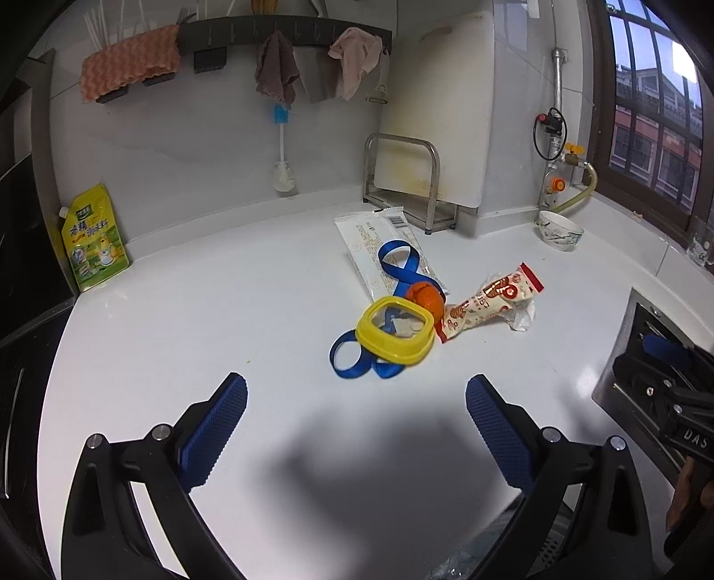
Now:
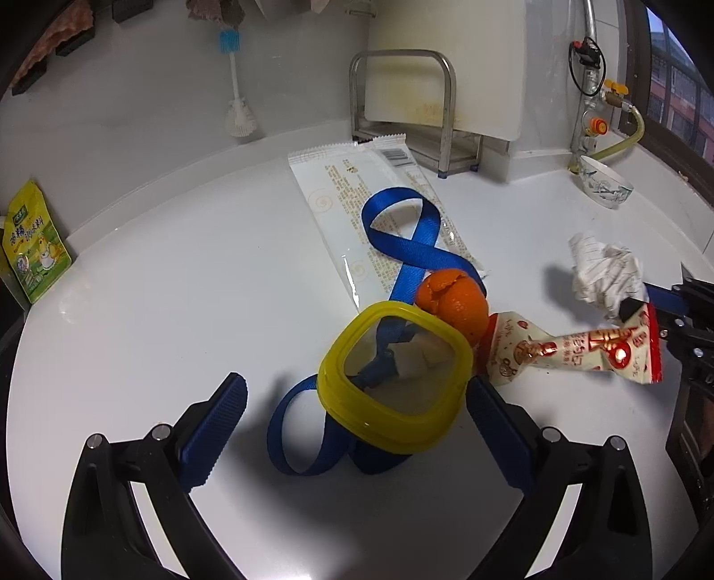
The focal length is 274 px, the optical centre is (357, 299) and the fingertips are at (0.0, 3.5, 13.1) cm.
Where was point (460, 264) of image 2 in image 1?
[430, 281]
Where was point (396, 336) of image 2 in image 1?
[395, 314]
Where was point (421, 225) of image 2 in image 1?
[409, 261]
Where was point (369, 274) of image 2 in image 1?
[381, 285]
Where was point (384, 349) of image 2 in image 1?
[389, 321]
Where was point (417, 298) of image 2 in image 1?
[405, 296]
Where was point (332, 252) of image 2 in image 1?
[360, 274]
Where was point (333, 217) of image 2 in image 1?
[362, 255]
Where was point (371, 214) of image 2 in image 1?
[383, 254]
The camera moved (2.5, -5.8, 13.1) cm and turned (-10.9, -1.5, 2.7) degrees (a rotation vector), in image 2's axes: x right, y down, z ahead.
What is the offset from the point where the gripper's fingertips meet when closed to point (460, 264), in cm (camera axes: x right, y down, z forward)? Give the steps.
Same point in image 1: (430, 281)
Lens distortion: small
With the camera's turn undone = (430, 281) rotated by (10.9, 1.5, -2.7) degrees = (438, 223)
Shift in y = 223 - 264 = -41 px
Pixels from centre = 223 - 299 = -76 px
Depth = (focal length * move down - pixels from centre * move ahead) / shift = (274 * (-5.8) - (-76) * 13.1) / (-41) = (-1589.2 - (-995.6)) / (-41) = -593.6 / (-41) = 14.5 cm
Right of the camera ≈ 5.8 cm
Down from the camera ≈ -2.0 cm
Offset = (right, down, depth) - fingertips = (5.8, -2.0, 14.5) - (0.0, 3.5, 13.1) = (5.8, -5.5, 1.4) cm
Between the fingers? no
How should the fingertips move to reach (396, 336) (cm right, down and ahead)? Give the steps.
Same point in image 1: (395, 314)
Lens distortion: small
With the camera's turn undone = (395, 314) rotated by (10.9, 1.5, -2.7) degrees = (402, 260)
Shift in y = 260 - 336 = -76 px
Pixels from centre = 260 - 299 = -39 px
Depth = (focal length * move down - pixels from centre * move ahead) / shift = (274 * (-5.8) - (-39) * 13.1) / (-76) = (-1589.2 - (-510.9)) / (-76) = -1078.3 / (-76) = 14.2 cm
Right of the camera = (x - centre x) * depth / focal length = (396 - 357) * 14.2 / 274 = 2.0 cm
Down from the camera = (y - centre y) * depth / focal length = (336 - 299) * 14.2 / 274 = 1.9 cm
Offset = (right, down, depth) - fingertips = (2.0, 1.9, 14.2) - (0.0, 3.5, 13.1) = (2.0, -1.6, 1.1) cm
Between the fingers? maybe
